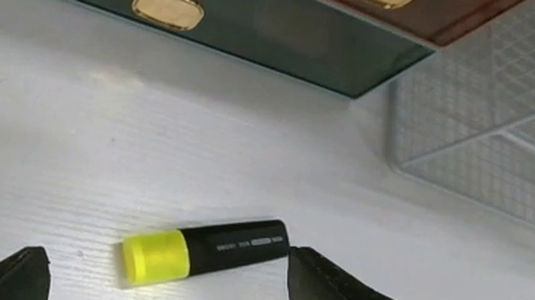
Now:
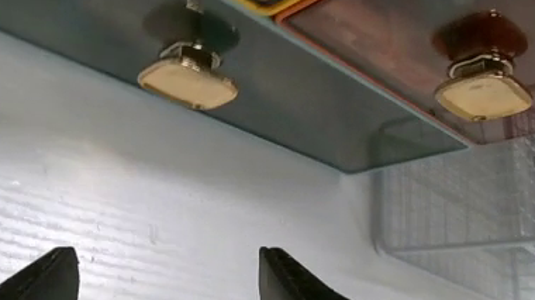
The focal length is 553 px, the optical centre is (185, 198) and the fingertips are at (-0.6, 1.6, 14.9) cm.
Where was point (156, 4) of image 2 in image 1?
out of view
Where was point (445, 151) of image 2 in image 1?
[422, 59]
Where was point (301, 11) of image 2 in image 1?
out of view
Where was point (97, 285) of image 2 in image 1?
[117, 162]
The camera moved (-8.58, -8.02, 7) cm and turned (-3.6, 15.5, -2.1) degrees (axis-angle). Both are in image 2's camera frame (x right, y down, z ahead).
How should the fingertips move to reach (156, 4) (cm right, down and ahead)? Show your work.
In image 1: out of view, so can't triangulate
Estimated depth ~ 18.7 cm
Right of the camera = (x - centre x) * depth / focal length = (156 - 185) * 18.7 / 553 = -1.0 cm
Down from the camera = (y - centre y) * depth / focal length = (4 - 198) * 18.7 / 553 = -6.6 cm
From the fingertips = (right, down, depth) - fingertips = (-1.0, -6.6, 18.7) - (-0.6, 1.6, 14.9) = (-0.4, -8.2, 3.8) cm
If I closed now, would that point be between the fingertips? no
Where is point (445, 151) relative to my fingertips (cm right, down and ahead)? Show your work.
In image 1: (422, 59)
Lens distortion: small
Without the rotation = (422, 59) rotated by (3.6, -15.5, 2.1) degrees = (267, 39)
Disparity in x = 267 - 445 = -178 px
Pixels from centre = 267 - 185 = 82 px
Depth = (focal length * move right - pixels from centre * move ahead) / disparity = (553 * (-8.58) - 82 * 7) / (-178) = (-4744.74 - 574) / (-178) = -5318.74 / (-178) = 29.9 cm
Right of the camera = (x - centre x) * depth / focal length = (445 - 185) * 29.9 / 553 = 14.1 cm
Down from the camera = (y - centre y) * depth / focal length = (151 - 198) * 29.9 / 553 = -2.5 cm
From the fingertips = (right, down, depth) - fingertips = (14.1, -2.5, 29.9) - (-0.6, 1.6, 14.9) = (14.7, -4.1, 15.0) cm
If I closed now, would that point be between the fingertips? no
